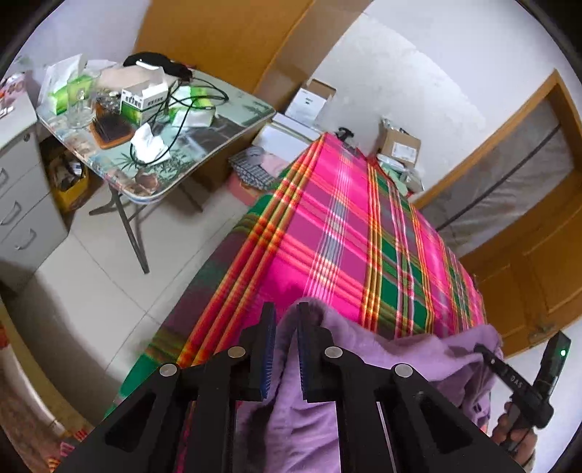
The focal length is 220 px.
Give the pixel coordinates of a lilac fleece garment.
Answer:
[400,357]

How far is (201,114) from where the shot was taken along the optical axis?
406 millimetres

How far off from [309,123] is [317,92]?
19.0 cm

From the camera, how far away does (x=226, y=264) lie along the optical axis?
0.183 m

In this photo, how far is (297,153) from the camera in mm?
1051

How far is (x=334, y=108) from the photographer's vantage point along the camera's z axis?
3.474 ft

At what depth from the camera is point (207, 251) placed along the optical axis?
0.929 meters

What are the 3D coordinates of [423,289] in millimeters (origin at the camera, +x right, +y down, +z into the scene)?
(226, 66, 327)

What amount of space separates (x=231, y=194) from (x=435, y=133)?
1180 mm

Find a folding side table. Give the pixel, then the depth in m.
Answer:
(226, 131), 0.473 m

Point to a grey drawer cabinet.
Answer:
[22, 204]

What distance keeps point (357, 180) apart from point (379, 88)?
94.5 cm

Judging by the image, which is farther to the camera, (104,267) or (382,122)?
(382,122)

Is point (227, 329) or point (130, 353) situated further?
point (130, 353)

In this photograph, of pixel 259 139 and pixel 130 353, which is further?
pixel 259 139

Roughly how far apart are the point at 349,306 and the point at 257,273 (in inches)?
4.12

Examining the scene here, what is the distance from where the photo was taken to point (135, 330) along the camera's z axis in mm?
623

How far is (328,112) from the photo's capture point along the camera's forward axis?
1087mm

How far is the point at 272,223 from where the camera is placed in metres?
0.229

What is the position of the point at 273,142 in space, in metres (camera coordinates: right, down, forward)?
(-0.080, -0.543, 1.034)
